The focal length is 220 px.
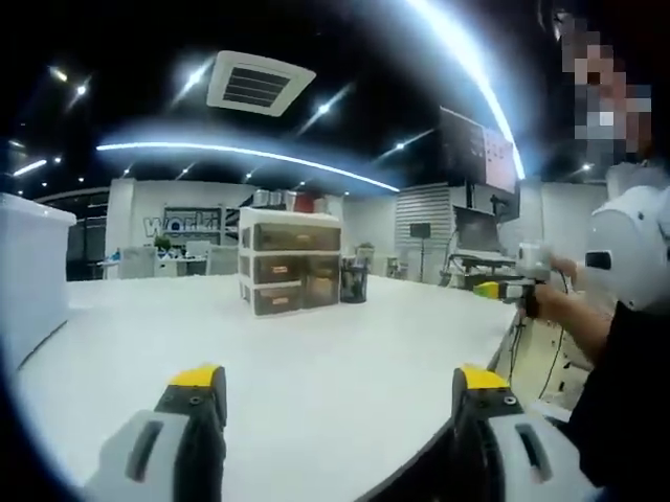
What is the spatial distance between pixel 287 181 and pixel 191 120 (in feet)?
9.92

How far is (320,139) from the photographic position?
3.17m

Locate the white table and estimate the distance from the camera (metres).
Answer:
[315, 356], 0.308 metres

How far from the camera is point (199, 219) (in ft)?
13.72

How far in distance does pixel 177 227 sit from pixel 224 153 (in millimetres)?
1989

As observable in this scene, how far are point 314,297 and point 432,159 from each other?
415.3 cm

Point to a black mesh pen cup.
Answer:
(354,283)

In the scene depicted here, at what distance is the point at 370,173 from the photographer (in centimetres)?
449.1

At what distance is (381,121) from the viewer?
8.672 feet

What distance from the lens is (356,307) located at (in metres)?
0.58

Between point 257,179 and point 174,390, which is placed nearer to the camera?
point 174,390

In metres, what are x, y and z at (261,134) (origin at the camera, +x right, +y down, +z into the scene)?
(-1.222, -2.050, 2.873)

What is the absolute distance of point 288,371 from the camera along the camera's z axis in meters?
0.26

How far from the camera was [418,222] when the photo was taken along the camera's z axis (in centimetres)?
474.5

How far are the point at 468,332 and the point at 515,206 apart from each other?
1.70 m

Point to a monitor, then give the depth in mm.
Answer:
(479, 145), 829 mm

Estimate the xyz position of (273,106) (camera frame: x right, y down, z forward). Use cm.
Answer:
(-72.1, -175.3, 189.7)

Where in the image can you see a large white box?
[31,272]

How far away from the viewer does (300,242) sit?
0.50 metres

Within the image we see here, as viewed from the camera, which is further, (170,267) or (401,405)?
(170,267)

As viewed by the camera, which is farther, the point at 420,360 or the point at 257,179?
the point at 257,179
